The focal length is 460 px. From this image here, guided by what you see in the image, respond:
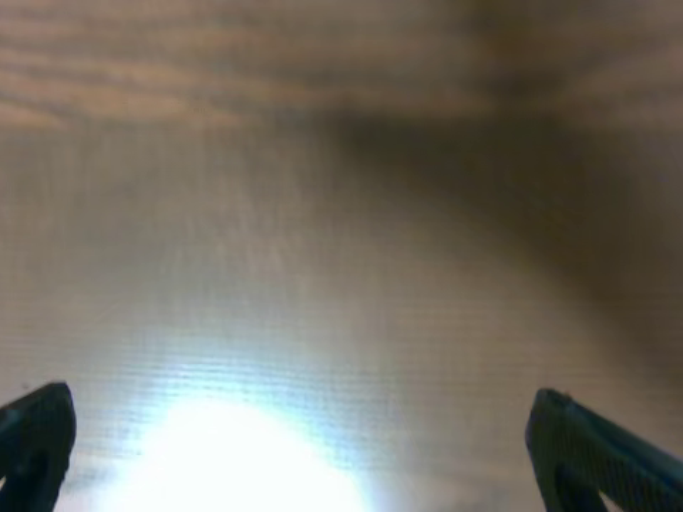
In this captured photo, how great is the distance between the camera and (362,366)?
22.6 centimetres

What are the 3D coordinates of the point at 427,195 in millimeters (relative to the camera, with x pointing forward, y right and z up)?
(229, 41, 29)

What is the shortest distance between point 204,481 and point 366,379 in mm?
95

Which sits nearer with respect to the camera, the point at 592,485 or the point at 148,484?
the point at 592,485

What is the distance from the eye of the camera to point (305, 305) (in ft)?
0.740

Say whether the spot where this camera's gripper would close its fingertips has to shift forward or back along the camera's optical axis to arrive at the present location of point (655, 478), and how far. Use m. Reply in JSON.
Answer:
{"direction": "back", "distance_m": 0.028}

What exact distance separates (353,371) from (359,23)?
0.564ft

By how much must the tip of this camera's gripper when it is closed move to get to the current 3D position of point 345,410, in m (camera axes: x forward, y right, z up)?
(0.130, 0.010, -0.040)

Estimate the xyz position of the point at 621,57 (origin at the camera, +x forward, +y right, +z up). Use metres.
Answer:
(0.233, 0.134, 0.096)

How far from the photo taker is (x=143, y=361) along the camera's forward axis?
0.729 ft

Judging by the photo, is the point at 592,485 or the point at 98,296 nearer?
the point at 592,485

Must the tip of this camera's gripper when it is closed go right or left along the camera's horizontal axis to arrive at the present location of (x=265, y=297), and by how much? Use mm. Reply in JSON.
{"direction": "left", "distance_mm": 29}

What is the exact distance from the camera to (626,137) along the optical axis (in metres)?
0.232

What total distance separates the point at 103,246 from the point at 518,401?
21.7 cm

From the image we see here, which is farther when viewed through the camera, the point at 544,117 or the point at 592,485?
the point at 544,117

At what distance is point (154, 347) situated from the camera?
0.731 feet

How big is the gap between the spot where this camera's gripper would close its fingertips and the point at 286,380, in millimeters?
134

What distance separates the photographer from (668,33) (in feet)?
0.767

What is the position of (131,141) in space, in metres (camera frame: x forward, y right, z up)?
(0.225, -0.107, 0.058)

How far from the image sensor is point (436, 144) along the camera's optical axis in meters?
0.229

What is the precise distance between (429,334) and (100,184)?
18.0cm

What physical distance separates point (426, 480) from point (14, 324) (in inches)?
8.63

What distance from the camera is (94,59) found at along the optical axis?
0.226 m

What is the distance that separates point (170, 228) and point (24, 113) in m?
0.099

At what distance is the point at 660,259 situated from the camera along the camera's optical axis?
23.1 cm
